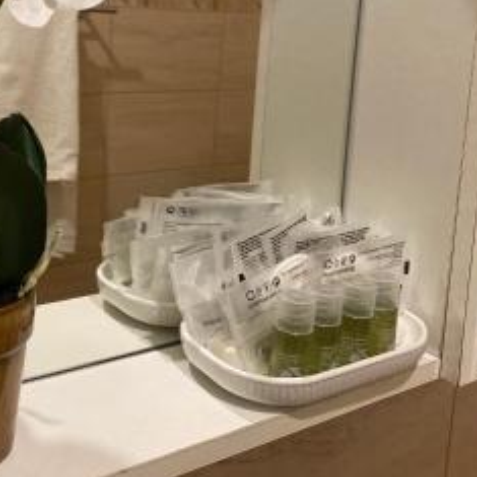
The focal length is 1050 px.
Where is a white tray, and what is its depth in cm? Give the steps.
Pixel: (317, 380)
Edge pixels: (212, 380), (419, 358)
Span in the image = √((419 − 212)² + (380 − 358)²) = 208 px
Actual span ≈ 17.2 cm
Distance from the camera = focal length × actual span / span in the image = 1050 × 17.2 / 208 = 86.8 cm
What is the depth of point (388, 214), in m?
1.013
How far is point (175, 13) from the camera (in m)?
0.997
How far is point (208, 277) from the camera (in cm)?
92.3
